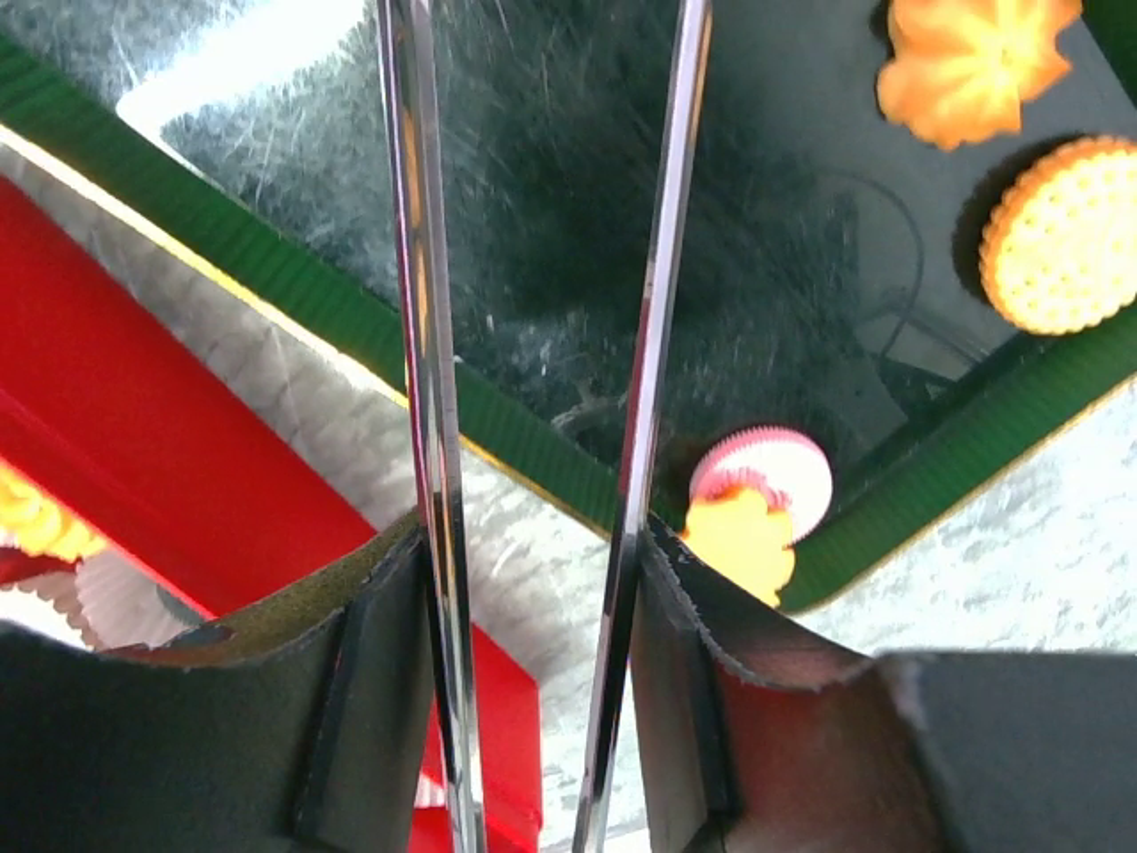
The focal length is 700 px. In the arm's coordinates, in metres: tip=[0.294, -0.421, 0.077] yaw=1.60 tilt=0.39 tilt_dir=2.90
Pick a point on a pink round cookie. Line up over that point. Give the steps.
Pink round cookie: at (771, 461)
Going straight down, the gripper lands at: (525, 393)
Error right in the image ≈ 0.072 m
Error up in the image ≈ -0.020 m
Image right, in the arm's axes = (cos(yaw), sin(yaw)) = (cos(1.60), sin(1.60)) = (-0.029, 1.000)
Image up, in the arm's axes = (-sin(yaw), cos(yaw)) = (-1.000, -0.029)
Move = error right * image right + error up * image up = 0.072 * (-0.029, 1.000) + (-0.020) * (-1.000, -0.029) = (0.018, 0.073) m
New position = tip + move = (0.294, -0.421) + (0.018, 0.073) = (0.312, -0.348) m
Length of the move = sqrt(0.018^2 + 0.073^2) = 0.075 m
Already lined up (within 0.02 m)? 0.075 >= 0.02, so no
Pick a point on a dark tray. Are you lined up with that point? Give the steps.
Dark tray: at (835, 318)
Going straight down, the gripper lands at: (525, 393)
Error right in the image ≈ 0.087 m
Error up in the image ≈ 0.021 m
Image right, in the arm's axes = (cos(yaw), sin(yaw)) = (cos(1.60), sin(1.60)) = (-0.029, 1.000)
Image up, in the arm's axes = (-sin(yaw), cos(yaw)) = (-1.000, -0.029)
Move = error right * image right + error up * image up = 0.087 * (-0.029, 1.000) + 0.021 * (-1.000, -0.029) = (-0.024, 0.086) m
New position = tip + move = (0.294, -0.421) + (-0.024, 0.086) = (0.270, -0.335) m
Length of the move = sqrt((-0.024)^2 + 0.086^2) = 0.089 m
Lined up (within 0.02 m)? 0.089 >= 0.02, so no
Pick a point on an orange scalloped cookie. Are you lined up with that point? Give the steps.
Orange scalloped cookie: at (972, 61)
Going straight down, the gripper lands at: (525, 393)
Error right in the image ≈ 0.100 m
Error up in the image ≈ 0.086 m
Image right, in the arm's axes = (cos(yaw), sin(yaw)) = (cos(1.60), sin(1.60)) = (-0.029, 1.000)
Image up, in the arm's axes = (-sin(yaw), cos(yaw)) = (-1.000, -0.029)
Move = error right * image right + error up * image up = 0.100 * (-0.029, 1.000) + 0.086 * (-1.000, -0.029) = (-0.089, 0.098) m
New position = tip + move = (0.294, -0.421) + (-0.089, 0.098) = (0.205, -0.323) m
Length of the move = sqrt((-0.089)^2 + 0.098^2) = 0.132 m
Lined up (within 0.02 m)? 0.132 >= 0.02, so no
